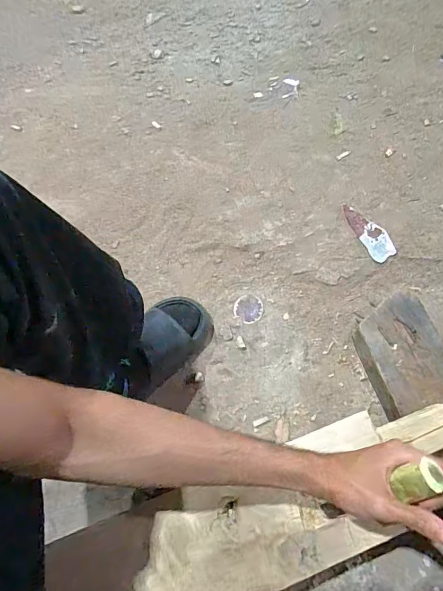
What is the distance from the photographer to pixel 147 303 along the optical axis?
0.749m

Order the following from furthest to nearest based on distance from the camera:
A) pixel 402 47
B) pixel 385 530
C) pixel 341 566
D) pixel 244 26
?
1. pixel 244 26
2. pixel 402 47
3. pixel 341 566
4. pixel 385 530

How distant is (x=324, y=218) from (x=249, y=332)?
0.272 meters

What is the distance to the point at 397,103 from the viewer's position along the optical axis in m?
0.842

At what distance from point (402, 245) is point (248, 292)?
312 millimetres

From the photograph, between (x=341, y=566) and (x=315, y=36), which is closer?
(x=341, y=566)

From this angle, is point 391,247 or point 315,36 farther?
point 315,36

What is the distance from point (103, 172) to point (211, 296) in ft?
1.237

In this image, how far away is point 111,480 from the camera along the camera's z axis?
377mm

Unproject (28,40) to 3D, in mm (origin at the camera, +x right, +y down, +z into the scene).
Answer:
(-566, -755, 1154)

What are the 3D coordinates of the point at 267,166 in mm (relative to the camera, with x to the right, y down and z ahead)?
(101, -282, 823)

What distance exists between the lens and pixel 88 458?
1.183 feet

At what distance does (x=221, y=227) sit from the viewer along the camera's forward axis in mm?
782

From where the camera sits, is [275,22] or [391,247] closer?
[391,247]

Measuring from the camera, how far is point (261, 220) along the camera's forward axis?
0.776m

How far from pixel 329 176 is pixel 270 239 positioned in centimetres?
20.0

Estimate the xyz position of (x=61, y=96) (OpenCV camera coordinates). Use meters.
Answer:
(-0.402, -0.506, 0.995)

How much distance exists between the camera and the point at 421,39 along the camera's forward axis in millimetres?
907

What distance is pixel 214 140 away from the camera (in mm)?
871

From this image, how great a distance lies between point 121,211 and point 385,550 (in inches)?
28.93

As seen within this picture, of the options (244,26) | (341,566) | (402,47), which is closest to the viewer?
(341,566)

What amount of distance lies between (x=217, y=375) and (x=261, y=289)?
173 mm

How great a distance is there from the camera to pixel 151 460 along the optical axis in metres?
0.375
